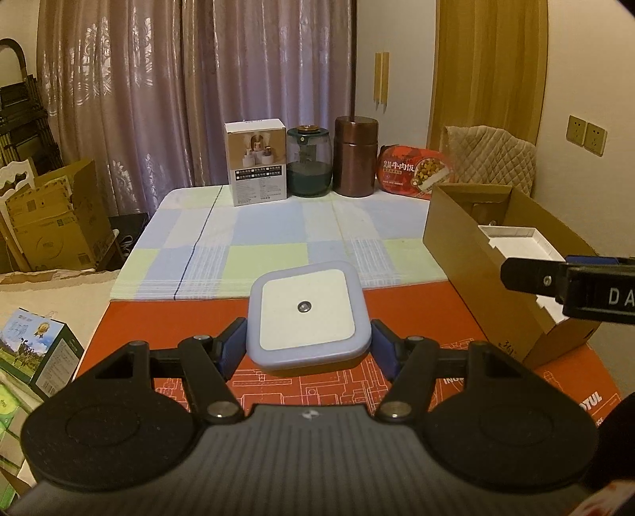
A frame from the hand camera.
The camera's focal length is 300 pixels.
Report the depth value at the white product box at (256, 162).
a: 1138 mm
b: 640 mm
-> b
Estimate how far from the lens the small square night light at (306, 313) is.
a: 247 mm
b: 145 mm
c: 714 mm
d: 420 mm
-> b
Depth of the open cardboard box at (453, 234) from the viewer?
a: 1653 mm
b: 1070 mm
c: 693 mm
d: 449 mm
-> d
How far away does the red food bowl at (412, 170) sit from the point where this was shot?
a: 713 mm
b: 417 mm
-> a
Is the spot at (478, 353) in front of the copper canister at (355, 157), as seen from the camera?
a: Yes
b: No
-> a
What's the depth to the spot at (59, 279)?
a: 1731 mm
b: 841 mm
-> b
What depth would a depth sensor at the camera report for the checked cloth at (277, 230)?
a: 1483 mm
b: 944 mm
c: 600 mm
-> c
